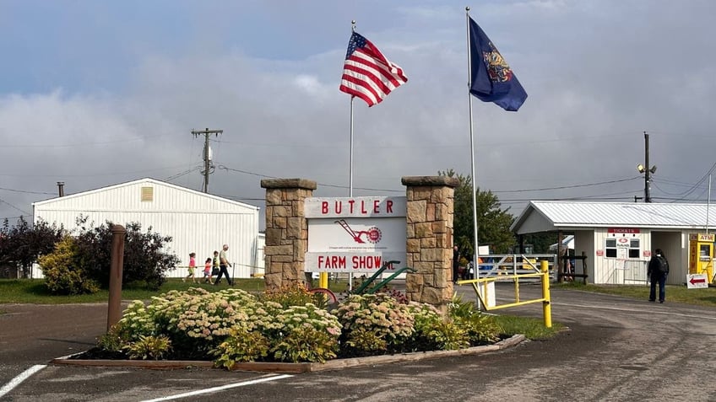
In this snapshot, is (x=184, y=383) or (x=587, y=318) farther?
(x=587, y=318)

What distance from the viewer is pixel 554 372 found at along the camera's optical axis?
1014 cm

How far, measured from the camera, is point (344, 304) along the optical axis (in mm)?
12031

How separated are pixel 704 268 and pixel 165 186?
26.3 meters

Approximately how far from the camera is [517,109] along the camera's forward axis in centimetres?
1880

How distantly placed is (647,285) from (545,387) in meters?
27.2

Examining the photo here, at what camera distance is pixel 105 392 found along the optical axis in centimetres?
857

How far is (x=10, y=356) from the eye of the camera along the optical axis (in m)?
11.8

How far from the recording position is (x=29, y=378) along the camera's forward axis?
31.2ft

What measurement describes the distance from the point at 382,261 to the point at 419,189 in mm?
1413

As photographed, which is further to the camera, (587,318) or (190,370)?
(587,318)

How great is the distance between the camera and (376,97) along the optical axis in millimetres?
17359

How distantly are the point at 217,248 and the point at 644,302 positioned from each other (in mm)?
24542

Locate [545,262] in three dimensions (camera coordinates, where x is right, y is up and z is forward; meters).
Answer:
(3.58, -1.18, 16.05)

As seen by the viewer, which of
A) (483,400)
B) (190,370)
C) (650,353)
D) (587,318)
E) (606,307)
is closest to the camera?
(483,400)

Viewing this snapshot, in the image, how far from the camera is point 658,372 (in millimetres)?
10211

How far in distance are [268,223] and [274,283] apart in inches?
41.5

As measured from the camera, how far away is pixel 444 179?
1370 centimetres

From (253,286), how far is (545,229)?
14797mm

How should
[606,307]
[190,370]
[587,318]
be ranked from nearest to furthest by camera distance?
[190,370] < [587,318] < [606,307]

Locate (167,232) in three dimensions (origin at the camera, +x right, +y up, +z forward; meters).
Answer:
(-9.87, -1.62, 43.41)

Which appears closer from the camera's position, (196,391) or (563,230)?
(196,391)

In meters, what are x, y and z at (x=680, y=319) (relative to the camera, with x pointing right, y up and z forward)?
(7.07, -2.61, 18.38)
